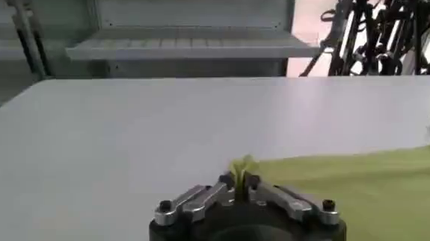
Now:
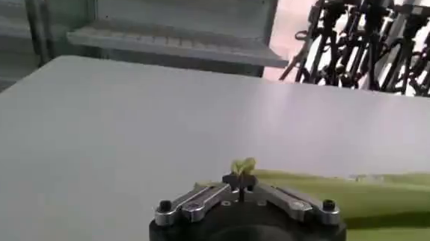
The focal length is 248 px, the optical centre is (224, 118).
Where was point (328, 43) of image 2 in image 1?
[363, 20]
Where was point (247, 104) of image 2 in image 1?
[286, 123]
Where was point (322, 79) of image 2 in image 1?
[357, 63]
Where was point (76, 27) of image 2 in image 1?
[77, 42]
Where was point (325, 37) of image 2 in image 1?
[359, 14]
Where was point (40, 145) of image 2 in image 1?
out of view
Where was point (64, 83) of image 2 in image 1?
[31, 125]
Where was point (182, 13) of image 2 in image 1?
[190, 9]
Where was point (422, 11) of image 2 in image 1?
out of view
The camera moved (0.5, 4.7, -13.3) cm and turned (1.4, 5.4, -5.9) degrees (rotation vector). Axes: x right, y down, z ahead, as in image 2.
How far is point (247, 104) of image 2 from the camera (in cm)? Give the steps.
Match in image 1: (286, 123)
Lens distortion: small
With the camera's turn undone = (286, 123) rotated by (-1.4, -5.4, 5.9) degrees = (261, 134)
Shift in y = 134 - 104 = 30 px
Pixels from centre = 134 - 118 = 16 px
Depth = (focal length * move down - pixels from centre * move ahead) / shift = (248 * 4.7 - 16 * (-13.3)) / 30 = (1165.6 - (-212.8)) / 30 = 1378.4 / 30 = 45.9 cm
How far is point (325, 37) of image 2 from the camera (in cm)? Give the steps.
Match in image 1: (359, 14)
Lens distortion: small
With the camera's turn undone = (359, 14) rotated by (-1.4, -5.4, 5.9) degrees = (338, 38)
Shift in x = 338 - 325 = 13 px
Pixels from centre = 338 - 224 = 114 px
Depth = (focal length * move right - pixels from centre * move ahead) / shift = (248 * 0.5 - 114 * (-13.3)) / 13 = (124 - (-1516.2)) / 13 = 1640.2 / 13 = 126.2 cm
